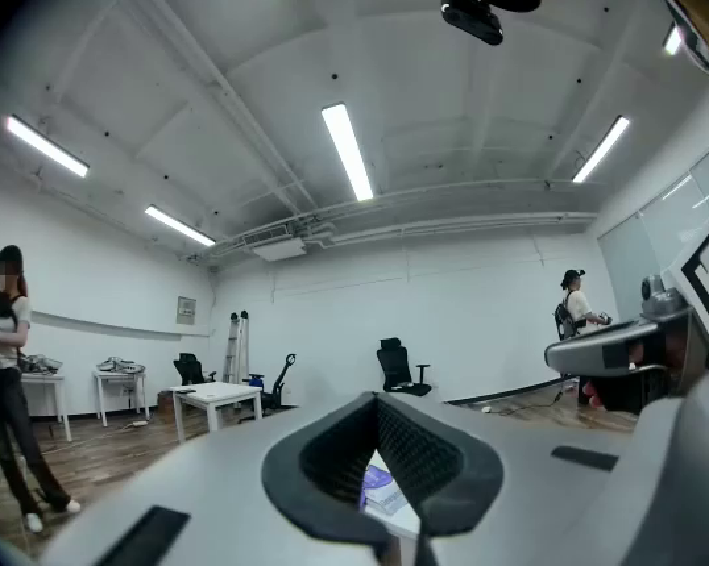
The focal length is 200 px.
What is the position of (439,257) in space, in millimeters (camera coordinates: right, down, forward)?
(1453, -460, 3229)

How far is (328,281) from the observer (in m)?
3.619

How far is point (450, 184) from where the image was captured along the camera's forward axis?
92.46 inches

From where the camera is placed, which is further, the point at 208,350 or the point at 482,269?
the point at 208,350

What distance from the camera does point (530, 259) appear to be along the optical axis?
2784mm

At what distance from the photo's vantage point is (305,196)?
3.210 m

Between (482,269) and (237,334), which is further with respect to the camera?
(237,334)

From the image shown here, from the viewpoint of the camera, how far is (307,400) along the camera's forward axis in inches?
120.21

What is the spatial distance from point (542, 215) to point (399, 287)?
2786mm

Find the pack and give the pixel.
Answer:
[384,487]

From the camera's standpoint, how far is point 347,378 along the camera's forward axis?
3.011m

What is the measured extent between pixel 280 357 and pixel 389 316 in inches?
83.58

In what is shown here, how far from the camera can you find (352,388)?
2940 mm

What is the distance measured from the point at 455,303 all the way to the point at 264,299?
11.697ft

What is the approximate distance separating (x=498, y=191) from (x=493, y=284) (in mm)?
1865

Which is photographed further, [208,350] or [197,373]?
[208,350]

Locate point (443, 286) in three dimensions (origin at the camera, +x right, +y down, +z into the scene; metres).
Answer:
(1.456, 0.041, 3.066)

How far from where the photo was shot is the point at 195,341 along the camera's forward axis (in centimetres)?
353.3
